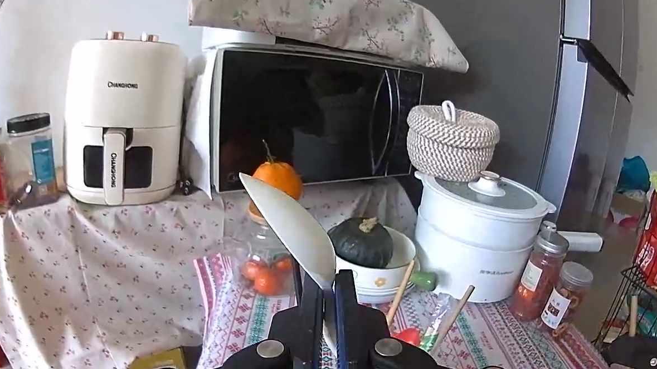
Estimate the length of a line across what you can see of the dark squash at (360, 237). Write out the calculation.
True span: about 7.7 cm
Endpoints: (359, 265), (361, 217)
Span in pixels = sqrt((361 - 359)^2 + (265 - 217)^2) = 48 px
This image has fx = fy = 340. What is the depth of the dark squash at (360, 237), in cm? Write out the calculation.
Distance = focal length * true span / span in pixels = 340 * 7.7 / 48 = 54.5 cm
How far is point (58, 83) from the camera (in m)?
0.586
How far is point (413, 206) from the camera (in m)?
0.896
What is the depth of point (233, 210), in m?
0.641
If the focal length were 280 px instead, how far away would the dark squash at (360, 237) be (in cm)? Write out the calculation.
Distance = focal length * true span / span in pixels = 280 * 7.7 / 48 = 44.9 cm
